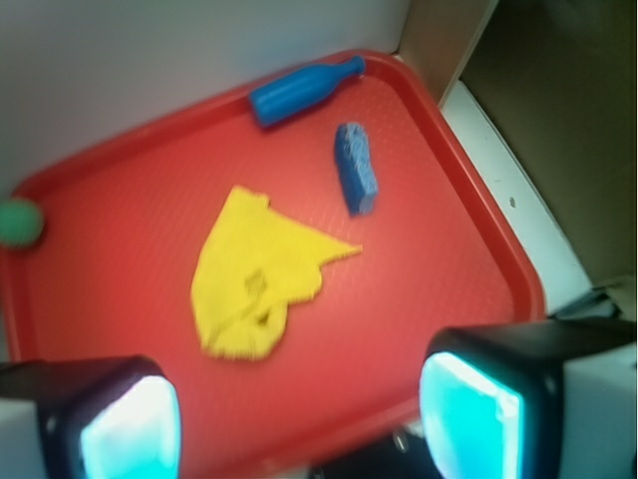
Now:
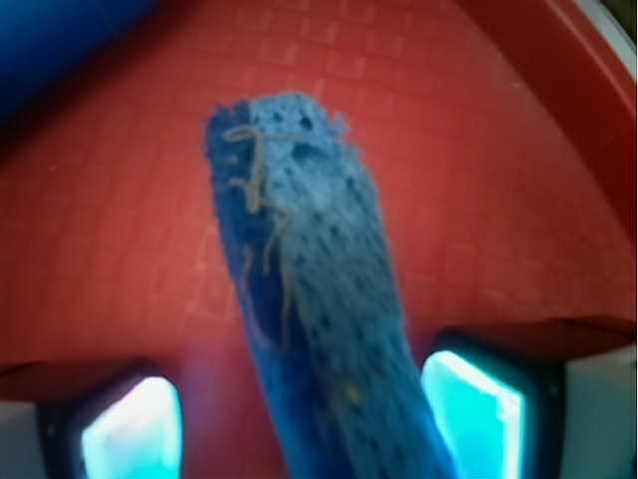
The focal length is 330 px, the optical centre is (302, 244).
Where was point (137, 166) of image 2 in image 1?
[312, 136]
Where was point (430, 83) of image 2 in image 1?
[391, 127]
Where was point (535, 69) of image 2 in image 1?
[422, 126]
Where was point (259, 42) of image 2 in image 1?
[347, 111]
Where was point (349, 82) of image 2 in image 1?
[369, 124]
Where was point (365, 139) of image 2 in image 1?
[370, 138]
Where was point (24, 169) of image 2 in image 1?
[283, 131]
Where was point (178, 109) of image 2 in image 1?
[324, 124]
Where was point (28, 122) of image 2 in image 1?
[285, 120]
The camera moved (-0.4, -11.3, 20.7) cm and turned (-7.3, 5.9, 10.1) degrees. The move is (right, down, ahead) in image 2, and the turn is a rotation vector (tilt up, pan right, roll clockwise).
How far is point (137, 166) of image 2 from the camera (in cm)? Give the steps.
Match in image 1: (312, 136)
Lens distortion: small
Corrected for the turn = (312, 136) rotated by (7.3, -5.9, -10.1) degrees = (254, 90)
Parallax in x = 254 − 137 = 117 px
Pixels from centre = 254 − 302 = -48 px
Depth = (focal length × move right − pixels from centre × move ahead) / parallax = (330 × (-0.4) − (-48) × 20.7) / 117 = (-132 − (-993.6)) / 117 = 861.6 / 117 = 7.4 cm
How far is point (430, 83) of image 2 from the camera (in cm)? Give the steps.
Match in image 1: (391, 127)
Lens distortion: small
Corrected for the turn = (391, 127) rotated by (7.3, -5.9, -10.1) degrees = (333, 69)
Parallax in x = 333 − 430 = -97 px
Pixels from centre = 333 − 302 = 31 px
Depth = (focal length × move right − pixels from centre × move ahead) / parallax = (330 × (-0.4) − 31 × 20.7) / (-97) = (-132 − 641.7) / (-97) = -773.7 / (-97) = 8.0 cm
